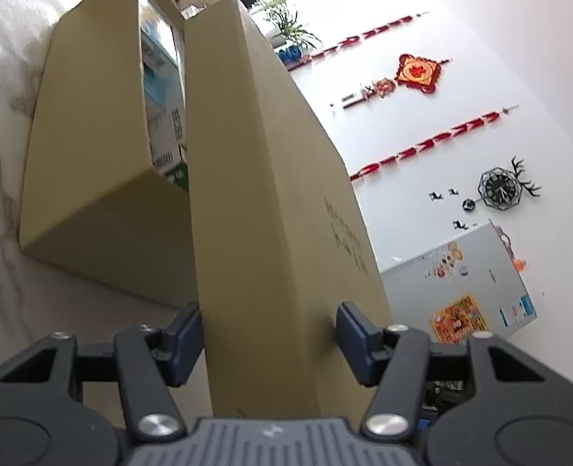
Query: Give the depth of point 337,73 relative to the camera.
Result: About 3073 millimetres.
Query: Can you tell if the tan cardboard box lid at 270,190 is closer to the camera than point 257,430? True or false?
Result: False.
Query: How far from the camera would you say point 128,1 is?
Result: About 252 millimetres.
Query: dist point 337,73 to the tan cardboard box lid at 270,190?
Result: About 3240 millimetres.
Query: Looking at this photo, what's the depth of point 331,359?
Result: About 136 millimetres.
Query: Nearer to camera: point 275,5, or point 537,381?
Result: Point 537,381.
